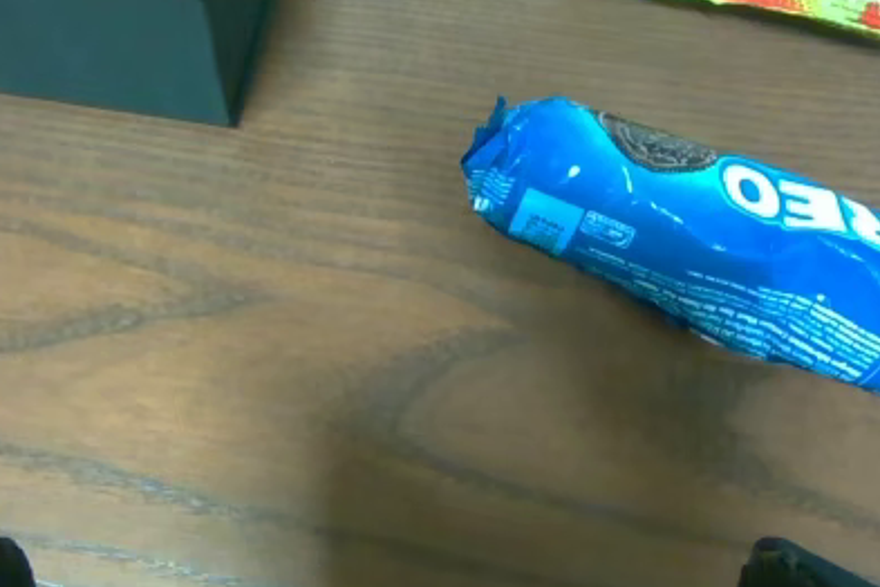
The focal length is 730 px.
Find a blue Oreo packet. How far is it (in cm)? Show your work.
Position in the image: (782, 269)
Opposite edges: (761, 357), (822, 186)
Span in the image = √((822 − 761)² + (357 − 186)²) = 182 px
True span ≈ 5.0 cm
Distance = focal length × true span / span in the image = 730 × 5.0 / 182 = 20.1 cm
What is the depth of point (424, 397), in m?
0.21
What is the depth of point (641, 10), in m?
0.27
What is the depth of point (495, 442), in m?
0.21
